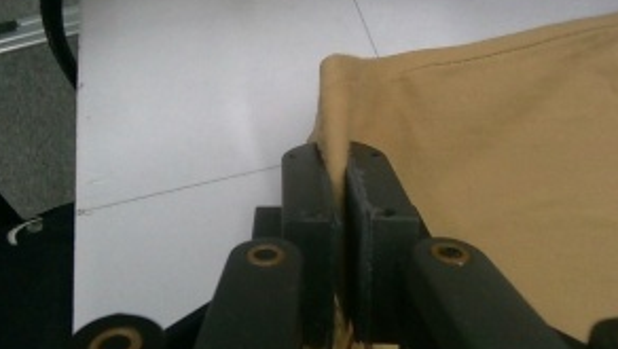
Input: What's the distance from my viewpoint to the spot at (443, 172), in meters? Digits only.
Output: 0.123
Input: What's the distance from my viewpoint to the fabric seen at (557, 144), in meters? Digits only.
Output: 0.124
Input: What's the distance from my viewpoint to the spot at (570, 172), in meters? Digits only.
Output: 0.118
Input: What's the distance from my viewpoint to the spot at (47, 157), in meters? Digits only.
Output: 0.893
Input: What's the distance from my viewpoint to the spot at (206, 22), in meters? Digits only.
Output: 0.171
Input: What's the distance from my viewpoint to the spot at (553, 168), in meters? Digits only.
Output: 0.119
